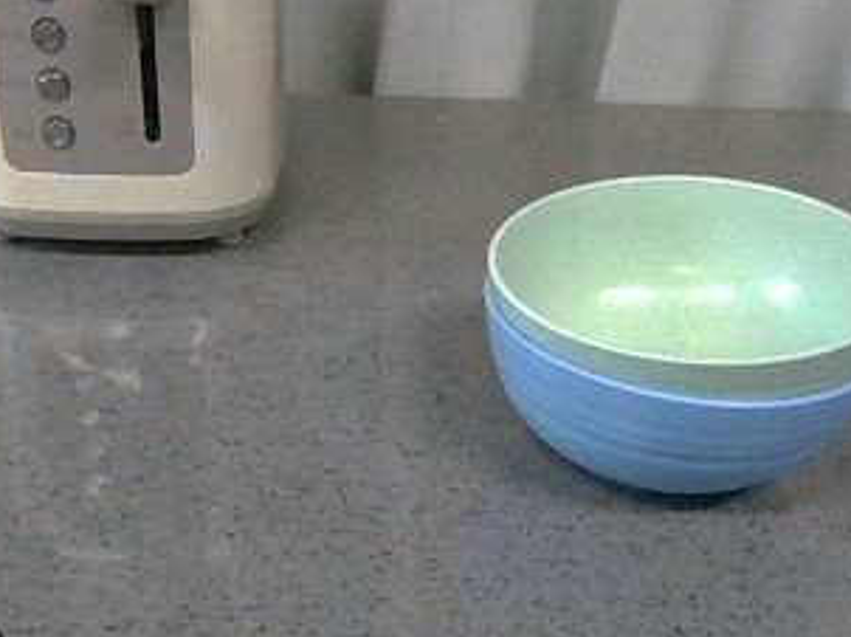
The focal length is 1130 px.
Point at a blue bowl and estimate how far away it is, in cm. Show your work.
Position in the image: (683, 429)
Opposite edges: (500, 377), (839, 431)
Size in the image = √((839 − 500)² + (431 − 377)²) = 343 px
Physical size ≈ 11.0 cm
Depth = focal length × physical size / size in the image = 1130 × 11.0 / 343 = 36.2 cm
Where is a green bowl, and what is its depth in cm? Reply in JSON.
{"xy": [694, 283], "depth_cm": 44.2}
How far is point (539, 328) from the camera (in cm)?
35.2
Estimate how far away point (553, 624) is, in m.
0.33
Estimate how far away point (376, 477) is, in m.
0.38
